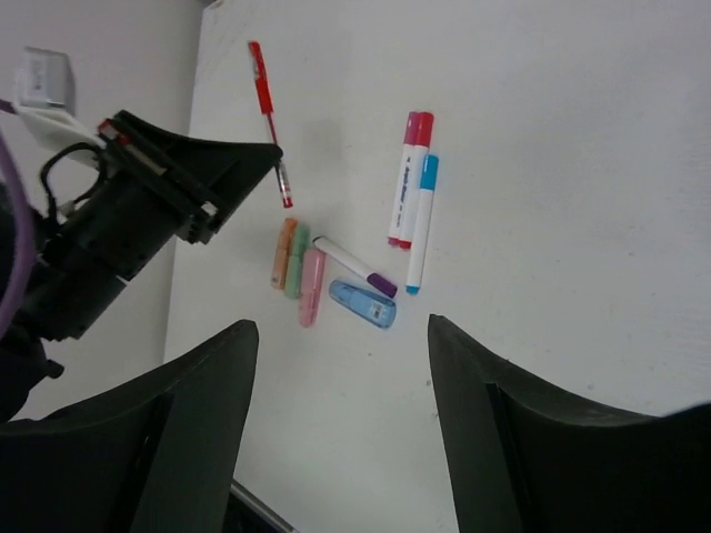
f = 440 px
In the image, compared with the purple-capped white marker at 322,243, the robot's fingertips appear lower.
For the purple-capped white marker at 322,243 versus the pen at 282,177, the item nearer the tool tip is the pen.
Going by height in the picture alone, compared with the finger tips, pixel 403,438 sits lower.
